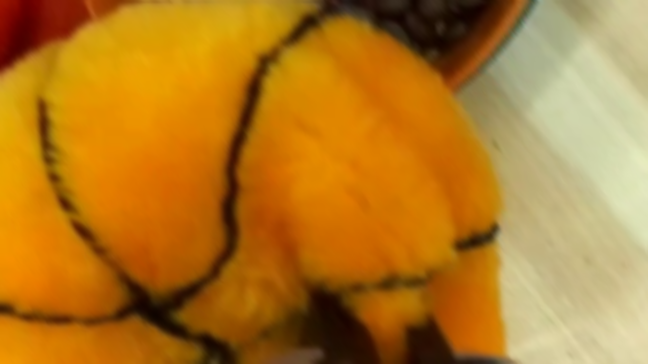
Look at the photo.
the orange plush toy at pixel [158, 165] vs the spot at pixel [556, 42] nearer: the orange plush toy at pixel [158, 165]
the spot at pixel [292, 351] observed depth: 14 cm
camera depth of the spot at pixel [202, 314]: 14 cm
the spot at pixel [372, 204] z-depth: 14 cm
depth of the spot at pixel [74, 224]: 13 cm
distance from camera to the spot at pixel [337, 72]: 14 cm
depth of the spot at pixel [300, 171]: 14 cm
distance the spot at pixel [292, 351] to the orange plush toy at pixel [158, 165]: 4 cm
